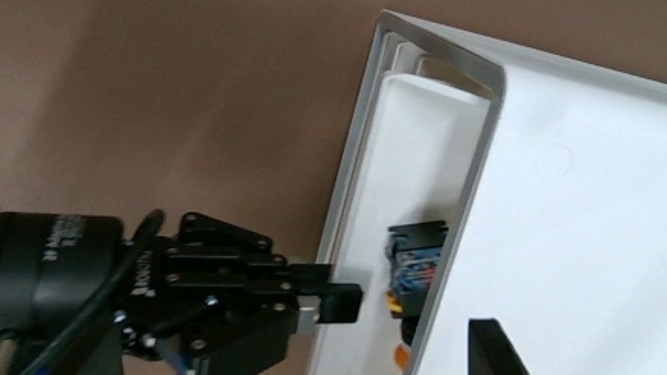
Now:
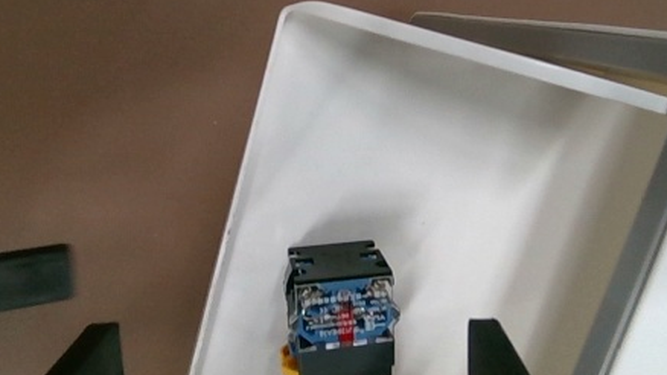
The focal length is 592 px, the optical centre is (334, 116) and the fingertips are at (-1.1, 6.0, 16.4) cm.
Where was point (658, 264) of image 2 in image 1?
[472, 213]
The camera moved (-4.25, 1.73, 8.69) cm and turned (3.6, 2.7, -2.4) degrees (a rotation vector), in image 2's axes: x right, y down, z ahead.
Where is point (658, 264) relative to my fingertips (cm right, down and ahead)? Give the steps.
Same point in image 1: (472, 213)
Lens distortion: small
Without the rotation = (472, 213) rotated by (-3.6, -2.7, 2.4) degrees = (439, 256)
Shift in x = 439 − 658 = -219 px
Pixels from centre = 439 − 334 = 105 px
Depth = (focal length × move right − pixels from centre × move ahead) / shift = (592 × (-4.25) − 105 × 8.69) / (-219) = (-2516 − 912.45) / (-219) = -3428.45 / (-219) = 15.7 cm
Right of the camera = (x − centre x) × depth / focal length = (658 − 334) × 15.7 / 592 = 8.6 cm
Down from the camera = (y − centre y) × depth / focal length = (264 − 116) × 15.7 / 592 = 3.9 cm
From the fingertips = (right, down, depth) − fingertips = (8.6, 3.9, 15.7) − (-1.1, 6.0, 16.4) = (9.7, -2.1, -0.7) cm
Would closing now pinch that exact spot? no
